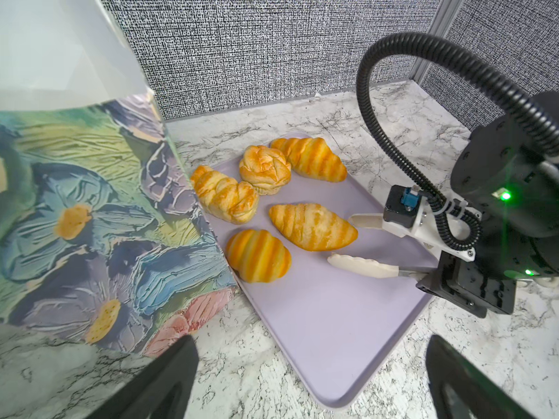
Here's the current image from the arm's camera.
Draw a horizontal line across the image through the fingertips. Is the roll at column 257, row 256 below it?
no
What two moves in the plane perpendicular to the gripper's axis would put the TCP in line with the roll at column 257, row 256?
left 63 mm, down 92 mm
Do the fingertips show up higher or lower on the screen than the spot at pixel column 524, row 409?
higher
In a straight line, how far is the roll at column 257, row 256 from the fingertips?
217 mm
